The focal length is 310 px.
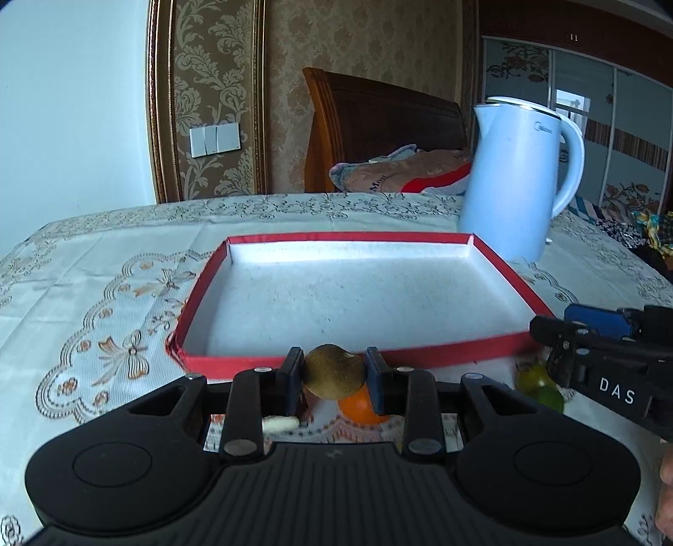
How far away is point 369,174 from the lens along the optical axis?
3.562ft

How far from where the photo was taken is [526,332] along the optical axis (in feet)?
0.722

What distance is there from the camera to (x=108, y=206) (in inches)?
28.41

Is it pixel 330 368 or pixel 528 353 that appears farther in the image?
pixel 528 353

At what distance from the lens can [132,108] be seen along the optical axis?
63.6 cm

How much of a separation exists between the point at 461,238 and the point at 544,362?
22.2 cm

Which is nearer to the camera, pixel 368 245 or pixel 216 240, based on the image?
pixel 368 245

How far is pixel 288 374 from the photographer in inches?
4.28

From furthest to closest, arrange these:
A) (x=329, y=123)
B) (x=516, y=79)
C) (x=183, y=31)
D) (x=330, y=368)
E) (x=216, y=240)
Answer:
(x=516, y=79) → (x=329, y=123) → (x=183, y=31) → (x=216, y=240) → (x=330, y=368)

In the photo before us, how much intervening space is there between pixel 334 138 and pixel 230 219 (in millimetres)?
795

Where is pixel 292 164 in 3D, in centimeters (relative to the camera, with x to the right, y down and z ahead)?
(-16.1, -46.0, 119.9)

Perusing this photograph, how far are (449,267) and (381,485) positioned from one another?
35.2 centimetres

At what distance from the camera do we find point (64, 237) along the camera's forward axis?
1.452 ft

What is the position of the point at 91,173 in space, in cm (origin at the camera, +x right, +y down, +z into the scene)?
(-67.0, -29.5, 65.0)

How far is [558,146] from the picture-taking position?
1.102 feet

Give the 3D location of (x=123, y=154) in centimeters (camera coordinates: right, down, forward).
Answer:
(-58.1, -34.7, 68.6)

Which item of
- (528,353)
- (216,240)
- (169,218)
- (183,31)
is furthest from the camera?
(183,31)

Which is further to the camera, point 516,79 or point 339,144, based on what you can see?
point 516,79

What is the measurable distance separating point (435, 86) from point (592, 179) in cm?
209.2

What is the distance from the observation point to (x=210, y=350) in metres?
0.243

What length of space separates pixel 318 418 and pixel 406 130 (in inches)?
67.29

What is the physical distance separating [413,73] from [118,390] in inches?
83.77

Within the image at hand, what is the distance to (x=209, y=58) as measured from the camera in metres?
0.714
